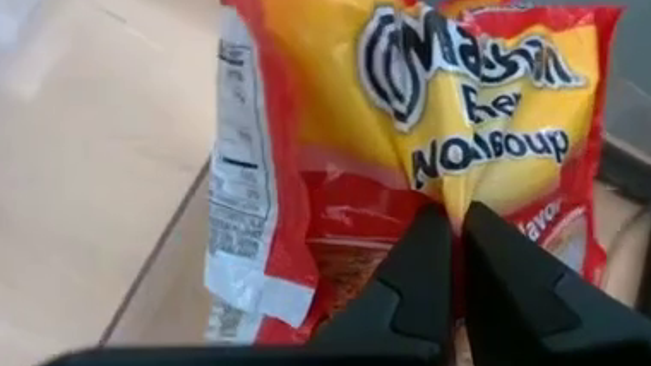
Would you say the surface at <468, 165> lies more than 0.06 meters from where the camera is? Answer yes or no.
Yes
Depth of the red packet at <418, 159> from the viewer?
10.3 centimeters
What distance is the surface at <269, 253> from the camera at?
12.0 centimeters
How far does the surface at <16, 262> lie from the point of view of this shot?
25.6 centimeters
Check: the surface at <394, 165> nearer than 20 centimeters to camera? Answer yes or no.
Yes
